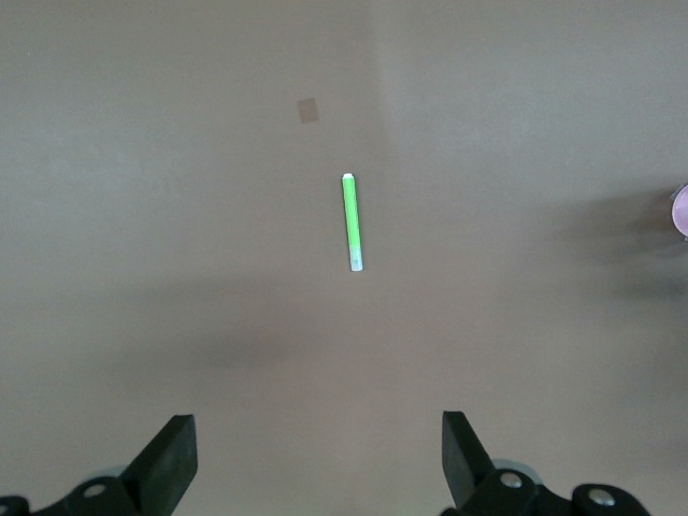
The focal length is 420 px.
Quick sanity check: the spot at column 89, row 143 more than 430mm out from the camera? (Y/N) Answer: Y.
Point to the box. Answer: Not in the image.
Would the spot at column 77, row 435 be farther from the viewpoint than the spot at column 143, row 33? (Y/N) Answer: Y.
At which pixel can you see the green pen, and how far away, in mm? Answer: column 353, row 224, 569mm
